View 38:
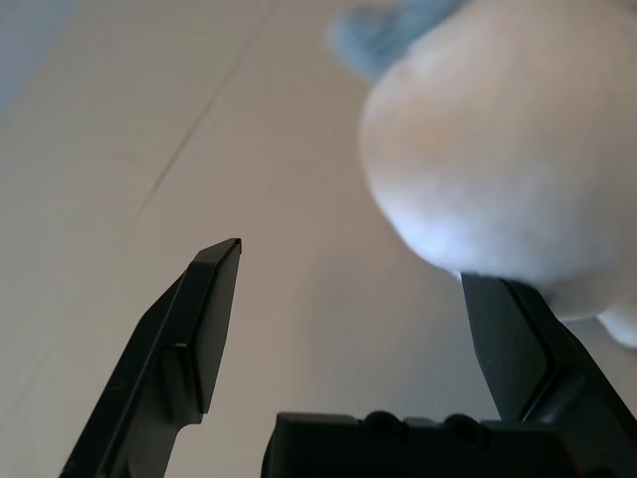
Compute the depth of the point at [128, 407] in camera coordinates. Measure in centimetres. 6.4cm
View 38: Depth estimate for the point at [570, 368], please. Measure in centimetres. 7.5cm
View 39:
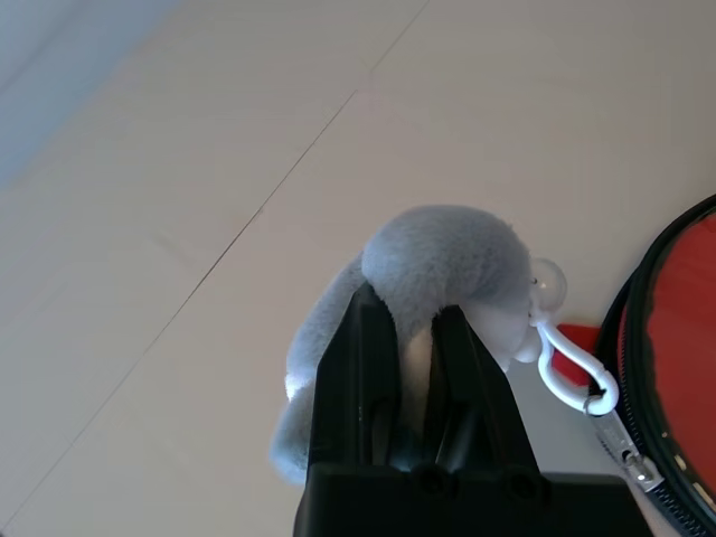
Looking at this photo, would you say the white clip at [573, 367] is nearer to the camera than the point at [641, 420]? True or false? False
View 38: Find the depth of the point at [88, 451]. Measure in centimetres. 5.7cm
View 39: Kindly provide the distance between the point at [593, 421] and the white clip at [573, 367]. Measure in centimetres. 2.3cm
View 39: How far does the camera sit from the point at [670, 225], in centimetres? 19.6cm
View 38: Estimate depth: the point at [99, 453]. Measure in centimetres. 5.7cm
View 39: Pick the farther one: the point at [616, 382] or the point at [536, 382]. The point at [536, 382]
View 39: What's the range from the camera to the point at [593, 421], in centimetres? 18.3cm
